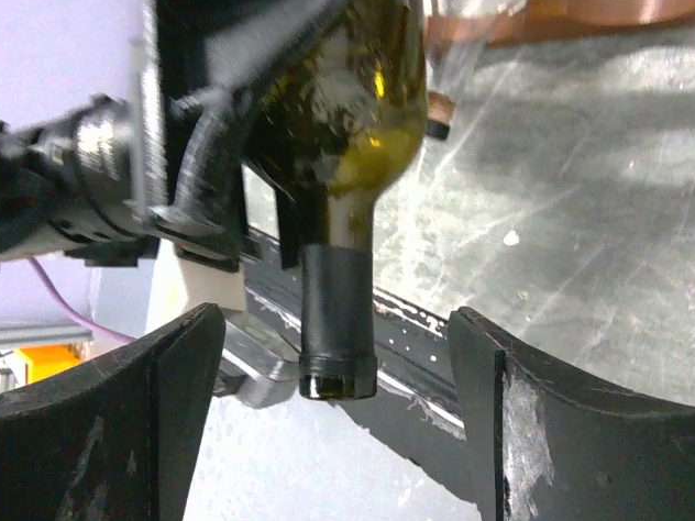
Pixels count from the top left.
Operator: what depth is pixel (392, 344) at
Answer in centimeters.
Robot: 39 centimeters
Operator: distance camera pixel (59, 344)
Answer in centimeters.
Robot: 79 centimeters
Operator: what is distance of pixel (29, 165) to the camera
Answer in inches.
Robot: 8 inches
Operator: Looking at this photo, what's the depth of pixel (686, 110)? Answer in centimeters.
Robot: 26 centimeters
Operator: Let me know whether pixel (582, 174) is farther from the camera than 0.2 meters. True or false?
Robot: true
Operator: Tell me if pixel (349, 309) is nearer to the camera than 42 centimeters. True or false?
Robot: true
